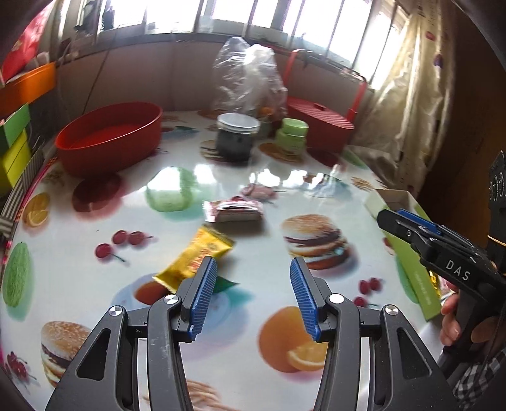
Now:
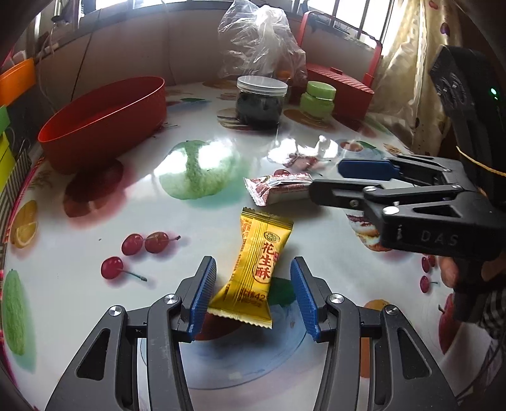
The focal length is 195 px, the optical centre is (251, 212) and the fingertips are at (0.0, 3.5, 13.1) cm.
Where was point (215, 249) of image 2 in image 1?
[175, 247]
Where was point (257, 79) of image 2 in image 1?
[236, 117]
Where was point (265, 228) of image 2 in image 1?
[212, 240]
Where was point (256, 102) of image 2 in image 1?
[232, 138]
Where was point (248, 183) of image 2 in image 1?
[206, 204]
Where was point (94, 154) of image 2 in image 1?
[99, 166]
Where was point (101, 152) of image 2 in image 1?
[105, 166]
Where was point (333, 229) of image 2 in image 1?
[272, 248]
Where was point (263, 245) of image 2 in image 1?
[203, 249]
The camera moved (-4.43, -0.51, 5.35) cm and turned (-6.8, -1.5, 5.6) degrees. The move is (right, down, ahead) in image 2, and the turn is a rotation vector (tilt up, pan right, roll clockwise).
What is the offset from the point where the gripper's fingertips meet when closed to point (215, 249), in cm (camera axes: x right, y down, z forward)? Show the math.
In image 1: (175, 247)
Lens distortion: too large to triangulate
Depth by eye ~ 13.5 cm
Right of the camera = (x - centre x) * depth / focal length = (215 - 251) * 13.5 / 195 = -2.5 cm
Down from the camera = (y - centre y) * depth / focal length = (249 - 212) * 13.5 / 195 = 2.6 cm
From the fingertips = (right, down, depth) - fingertips = (-2.5, 2.6, 13.5) - (0.0, 3.5, 13.1) = (-2.5, -0.9, 0.4) cm
Would closing now pinch that exact spot? maybe
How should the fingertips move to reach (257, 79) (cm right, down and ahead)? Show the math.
In image 1: (236, 117)
Lens distortion: too large to triangulate
Depth by eye ~ 22.6 cm
Right of the camera ~ 0.8 cm
Down from the camera ~ -18.5 cm
From the fingertips = (right, down, depth) - fingertips = (0.8, -18.5, 22.6) - (0.0, 3.5, 13.1) = (0.8, -22.0, 9.5) cm
Would closing now pinch that exact spot? no
